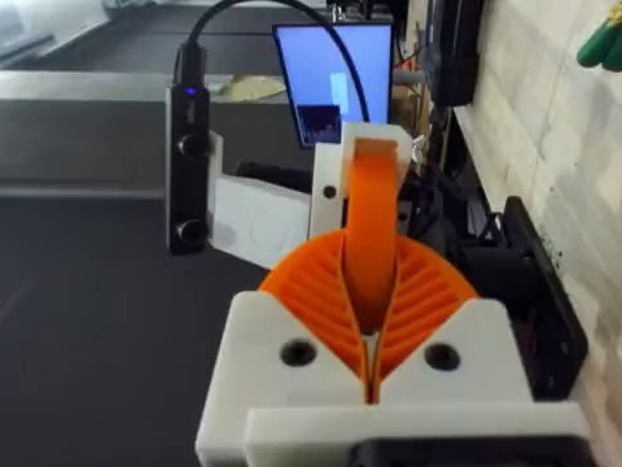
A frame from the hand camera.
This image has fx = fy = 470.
> Tell me the distance from the camera to pixel x=55, y=56. A rough figure will do. Spell it out.
five hundred two centimetres
> distance from camera to pixel x=438, y=130? A rough figure will do. Spell it out.
one hundred sixty-two centimetres
> Which is the closer of the two, pixel x=61, y=55 or pixel x=149, y=362?
pixel x=149, y=362
